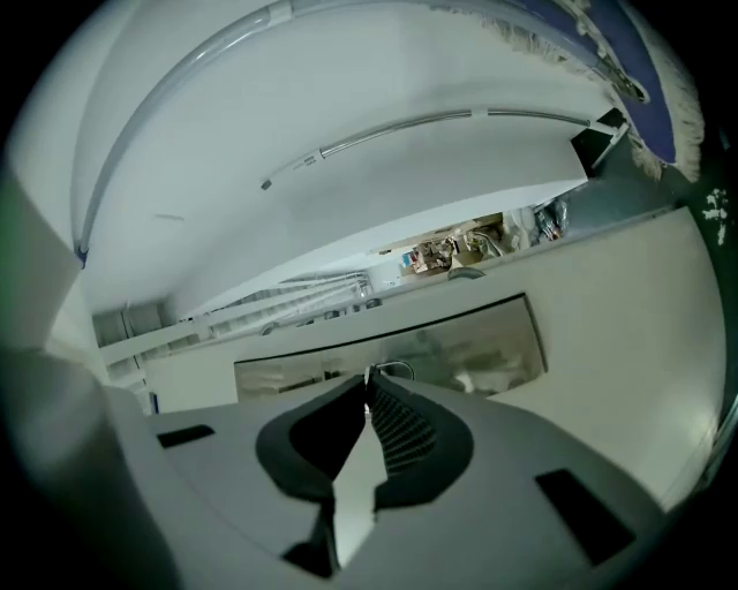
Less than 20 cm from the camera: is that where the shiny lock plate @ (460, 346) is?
yes
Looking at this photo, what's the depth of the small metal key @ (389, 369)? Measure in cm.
12.7 cm
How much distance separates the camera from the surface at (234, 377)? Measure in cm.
18.8 cm
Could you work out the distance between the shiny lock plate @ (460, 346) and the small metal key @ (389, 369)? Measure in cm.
5.7 cm
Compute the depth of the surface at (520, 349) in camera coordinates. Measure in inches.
4.1 in
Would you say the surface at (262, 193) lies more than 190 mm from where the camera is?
yes
